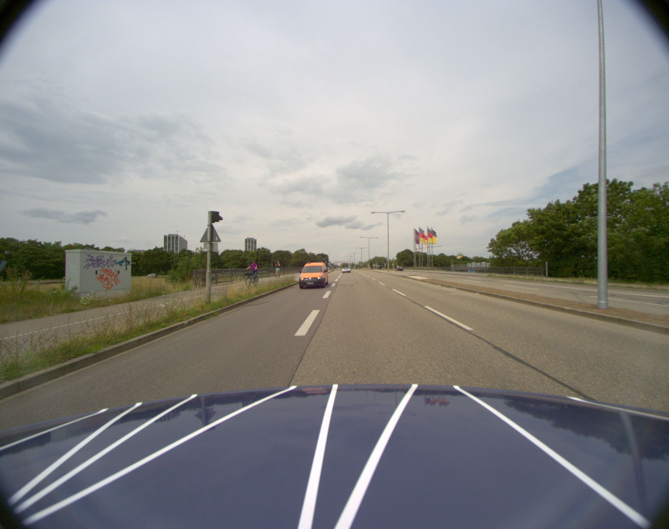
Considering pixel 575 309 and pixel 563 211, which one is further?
pixel 563 211

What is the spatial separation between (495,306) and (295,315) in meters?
7.39

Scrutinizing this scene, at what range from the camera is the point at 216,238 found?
27.6 ft

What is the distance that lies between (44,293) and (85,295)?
159 centimetres

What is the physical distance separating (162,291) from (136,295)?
4.24 ft

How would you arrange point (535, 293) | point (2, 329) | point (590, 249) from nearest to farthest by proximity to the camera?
point (2, 329) → point (535, 293) → point (590, 249)

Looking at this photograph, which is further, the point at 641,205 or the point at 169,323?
the point at 641,205

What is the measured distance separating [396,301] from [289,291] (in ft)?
26.2

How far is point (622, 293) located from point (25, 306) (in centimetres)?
2762

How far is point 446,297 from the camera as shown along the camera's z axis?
11.1m

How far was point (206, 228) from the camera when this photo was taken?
833cm

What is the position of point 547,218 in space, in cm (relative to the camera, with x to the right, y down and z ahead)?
(2299, -527, 2548)

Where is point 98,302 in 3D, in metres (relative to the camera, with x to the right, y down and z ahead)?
(-9.04, 1.35, 8.94)

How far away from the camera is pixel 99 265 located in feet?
32.4

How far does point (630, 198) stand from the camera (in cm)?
2119

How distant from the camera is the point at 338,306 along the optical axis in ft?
30.7

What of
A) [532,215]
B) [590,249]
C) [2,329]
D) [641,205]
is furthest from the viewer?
[532,215]

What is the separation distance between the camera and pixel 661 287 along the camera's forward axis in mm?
15918

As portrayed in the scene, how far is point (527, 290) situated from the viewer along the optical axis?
1395 centimetres

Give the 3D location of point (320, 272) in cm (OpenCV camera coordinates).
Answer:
(-112, 41, 1742)

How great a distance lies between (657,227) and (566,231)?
18.0 ft

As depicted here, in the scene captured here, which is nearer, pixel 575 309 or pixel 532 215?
pixel 575 309

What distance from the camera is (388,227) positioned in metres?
39.5
